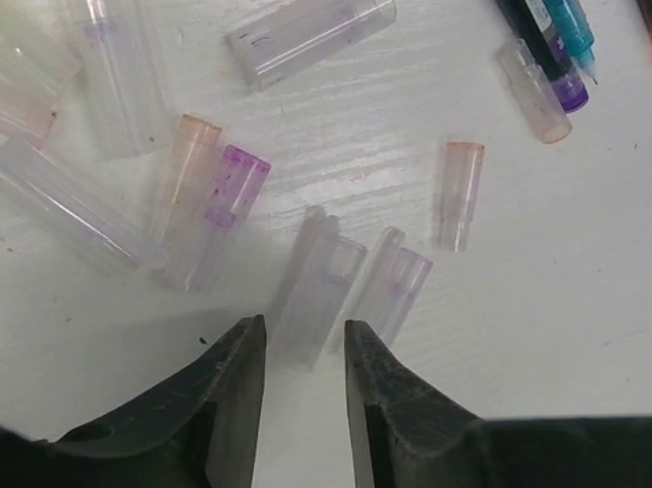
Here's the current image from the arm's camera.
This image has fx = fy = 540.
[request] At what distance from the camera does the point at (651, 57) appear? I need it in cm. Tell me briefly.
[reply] 18.0 centimetres.
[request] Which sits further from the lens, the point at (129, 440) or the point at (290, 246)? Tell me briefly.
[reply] Probably the point at (290, 246).
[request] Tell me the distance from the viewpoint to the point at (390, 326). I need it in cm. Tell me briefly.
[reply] I'd estimate 17.6 centimetres.
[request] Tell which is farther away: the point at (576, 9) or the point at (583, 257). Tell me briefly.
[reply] It would be the point at (583, 257).
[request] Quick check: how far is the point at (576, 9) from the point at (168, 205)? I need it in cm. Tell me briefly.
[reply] Just about 12.6 centimetres.
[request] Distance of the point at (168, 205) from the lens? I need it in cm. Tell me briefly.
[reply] 13.9 centimetres from the camera.
